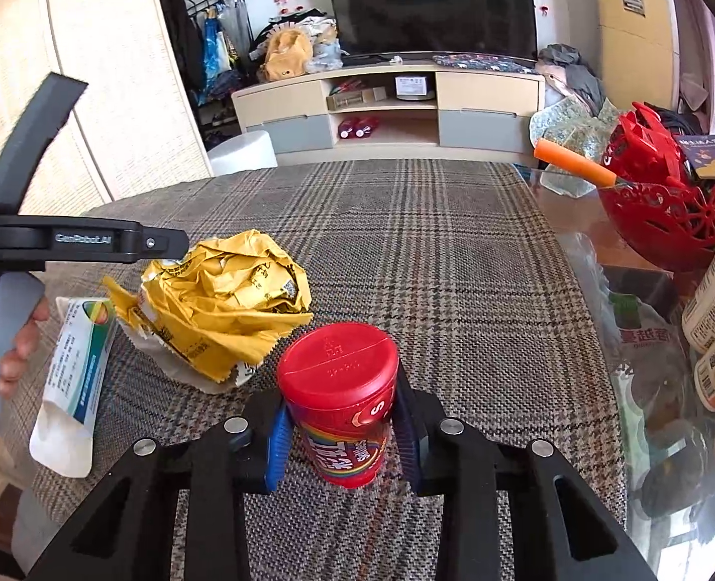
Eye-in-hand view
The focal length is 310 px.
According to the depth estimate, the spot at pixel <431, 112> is 139 cm from the camera.
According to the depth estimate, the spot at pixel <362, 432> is 9 cm from the camera.
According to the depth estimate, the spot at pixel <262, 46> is 122 cm from the camera.
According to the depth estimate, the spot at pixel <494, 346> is 18 cm from the camera.
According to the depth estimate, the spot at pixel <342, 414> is 8 cm from the camera.
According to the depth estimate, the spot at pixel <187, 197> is 44 cm from the camera.
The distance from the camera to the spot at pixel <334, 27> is 121 cm.
